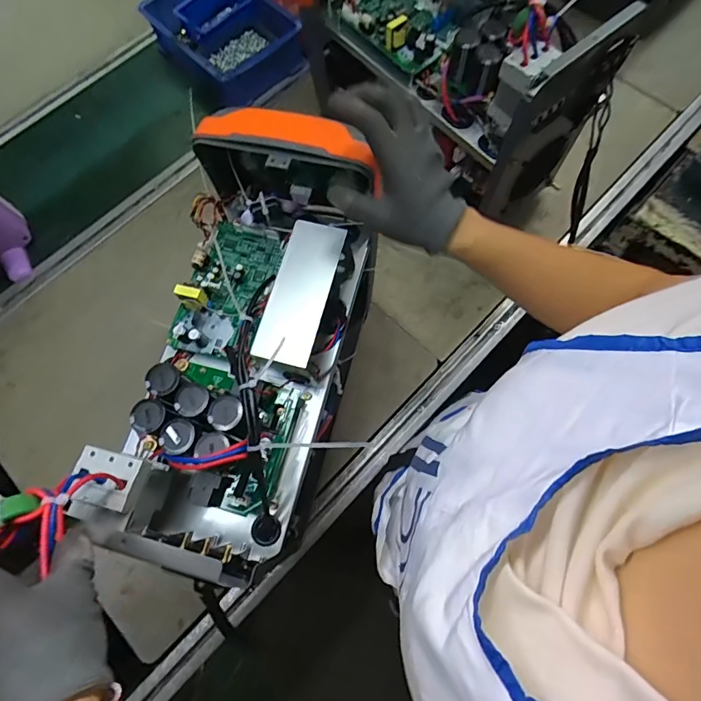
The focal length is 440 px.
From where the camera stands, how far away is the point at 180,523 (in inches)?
18.63

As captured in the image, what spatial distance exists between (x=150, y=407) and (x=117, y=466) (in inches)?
2.52

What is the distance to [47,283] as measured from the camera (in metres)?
0.78

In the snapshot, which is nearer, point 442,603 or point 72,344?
point 442,603

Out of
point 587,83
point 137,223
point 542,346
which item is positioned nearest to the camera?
point 542,346

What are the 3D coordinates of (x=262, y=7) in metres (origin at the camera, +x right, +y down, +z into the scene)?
(-0.171, -0.667, 0.854)

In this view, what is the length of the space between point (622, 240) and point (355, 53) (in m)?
0.58

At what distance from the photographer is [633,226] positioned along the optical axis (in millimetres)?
795

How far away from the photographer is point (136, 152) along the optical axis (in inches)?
37.29

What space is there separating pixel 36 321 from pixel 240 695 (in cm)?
117.5

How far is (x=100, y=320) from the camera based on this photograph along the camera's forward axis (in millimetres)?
821

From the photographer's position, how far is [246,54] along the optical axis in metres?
0.88

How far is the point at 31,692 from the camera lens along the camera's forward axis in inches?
8.24

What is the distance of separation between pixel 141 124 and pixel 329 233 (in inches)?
34.20

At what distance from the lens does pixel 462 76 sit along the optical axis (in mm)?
588

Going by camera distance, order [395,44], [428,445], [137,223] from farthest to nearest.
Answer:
1. [137,223]
2. [395,44]
3. [428,445]

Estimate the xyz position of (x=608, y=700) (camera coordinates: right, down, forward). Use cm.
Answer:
(9.1, 12.3, 15.5)

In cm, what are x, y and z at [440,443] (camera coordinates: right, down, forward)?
(7.3, 7.5, 35.6)

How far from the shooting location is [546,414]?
0.771 feet

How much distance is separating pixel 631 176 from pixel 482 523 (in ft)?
2.92

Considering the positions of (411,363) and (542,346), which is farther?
(411,363)

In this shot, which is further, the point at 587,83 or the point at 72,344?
the point at 72,344

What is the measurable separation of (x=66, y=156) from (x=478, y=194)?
37.73 inches
